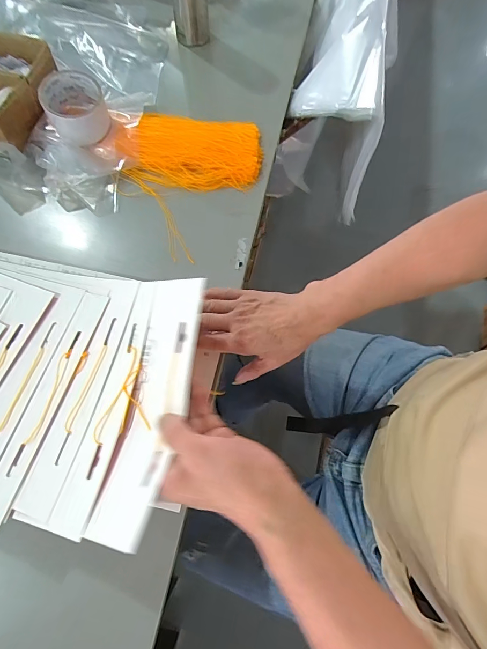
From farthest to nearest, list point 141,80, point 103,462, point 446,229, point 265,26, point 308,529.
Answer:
point 265,26 > point 141,80 > point 446,229 > point 103,462 > point 308,529

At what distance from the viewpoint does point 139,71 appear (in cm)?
61.6

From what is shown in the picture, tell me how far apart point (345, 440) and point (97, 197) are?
1.646 ft

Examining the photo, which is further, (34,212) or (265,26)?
(265,26)

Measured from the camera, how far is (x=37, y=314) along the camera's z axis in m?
0.375

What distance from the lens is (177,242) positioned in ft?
1.589

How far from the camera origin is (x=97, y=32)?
63.7 centimetres

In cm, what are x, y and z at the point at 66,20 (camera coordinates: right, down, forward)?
(-33.7, -57.7, 65.4)

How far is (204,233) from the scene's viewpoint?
494 mm

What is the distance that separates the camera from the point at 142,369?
33.4cm

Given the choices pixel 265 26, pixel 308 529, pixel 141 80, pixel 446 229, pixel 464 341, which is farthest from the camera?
pixel 464 341

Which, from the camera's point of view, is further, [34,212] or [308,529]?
[34,212]

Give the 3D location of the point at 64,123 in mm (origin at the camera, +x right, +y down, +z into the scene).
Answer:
(-249, -280, 480)

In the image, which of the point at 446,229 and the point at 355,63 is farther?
the point at 355,63

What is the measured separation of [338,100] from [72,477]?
608 millimetres

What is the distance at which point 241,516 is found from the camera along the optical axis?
10.07 inches

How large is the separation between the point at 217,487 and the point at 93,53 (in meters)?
0.734

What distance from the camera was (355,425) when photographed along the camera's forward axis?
1.544 feet

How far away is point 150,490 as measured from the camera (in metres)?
0.278

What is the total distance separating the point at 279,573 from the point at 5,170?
63.7cm

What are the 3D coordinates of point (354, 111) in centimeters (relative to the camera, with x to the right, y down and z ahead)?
(16.9, -32.5, 52.6)

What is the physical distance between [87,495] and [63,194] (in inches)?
16.87

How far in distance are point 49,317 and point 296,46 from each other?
655mm
